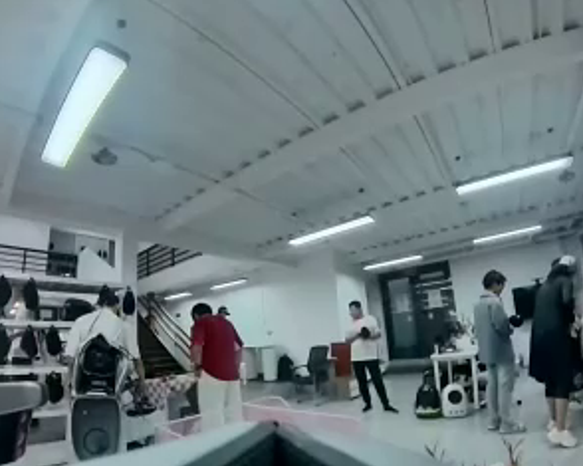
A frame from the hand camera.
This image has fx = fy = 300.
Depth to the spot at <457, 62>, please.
Approximately 6.3 feet.
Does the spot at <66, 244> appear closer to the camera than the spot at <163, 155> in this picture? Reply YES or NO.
NO
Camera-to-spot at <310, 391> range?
Approximately 16.4 feet.
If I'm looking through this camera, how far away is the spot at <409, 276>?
It's roughly 18.5 feet from the lens.
